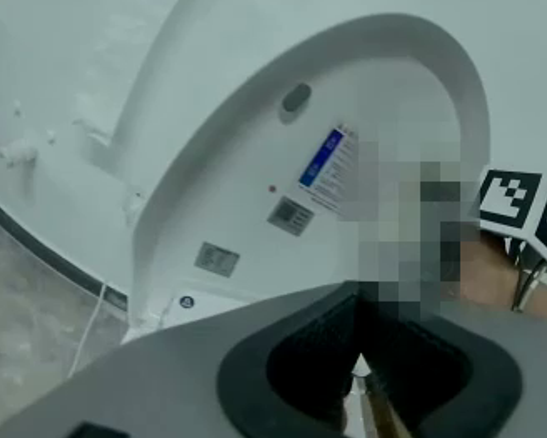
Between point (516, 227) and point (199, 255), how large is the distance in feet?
1.083

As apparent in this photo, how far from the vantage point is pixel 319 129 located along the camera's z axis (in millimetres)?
276

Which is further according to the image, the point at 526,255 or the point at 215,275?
the point at 215,275

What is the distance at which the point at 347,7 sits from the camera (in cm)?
31.0

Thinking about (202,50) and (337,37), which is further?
(202,50)

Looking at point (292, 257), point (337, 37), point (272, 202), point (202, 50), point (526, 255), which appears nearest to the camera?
point (526, 255)

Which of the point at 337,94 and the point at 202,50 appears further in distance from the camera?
the point at 202,50

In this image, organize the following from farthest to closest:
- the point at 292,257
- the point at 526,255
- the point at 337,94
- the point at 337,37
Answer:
the point at 292,257 > the point at 337,94 > the point at 337,37 > the point at 526,255

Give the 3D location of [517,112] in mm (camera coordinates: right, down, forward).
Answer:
(528, -219, 346)

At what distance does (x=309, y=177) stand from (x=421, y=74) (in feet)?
0.672

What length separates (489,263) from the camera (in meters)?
0.162

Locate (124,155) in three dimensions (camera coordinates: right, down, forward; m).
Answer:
(-0.315, -0.117, 0.512)

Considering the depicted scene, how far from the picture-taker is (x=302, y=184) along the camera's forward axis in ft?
0.997

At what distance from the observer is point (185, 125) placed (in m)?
0.461

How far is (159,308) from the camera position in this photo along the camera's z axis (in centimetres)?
35.4

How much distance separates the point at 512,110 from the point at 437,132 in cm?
30.9

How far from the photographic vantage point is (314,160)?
29.2cm

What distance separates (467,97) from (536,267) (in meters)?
0.257

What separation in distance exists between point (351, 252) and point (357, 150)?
14.7 centimetres

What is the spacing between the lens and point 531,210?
115 millimetres

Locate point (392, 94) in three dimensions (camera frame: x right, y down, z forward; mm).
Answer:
(144, -156, 263)

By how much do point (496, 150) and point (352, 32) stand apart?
1.538 ft

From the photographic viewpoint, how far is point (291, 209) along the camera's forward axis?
1.037ft
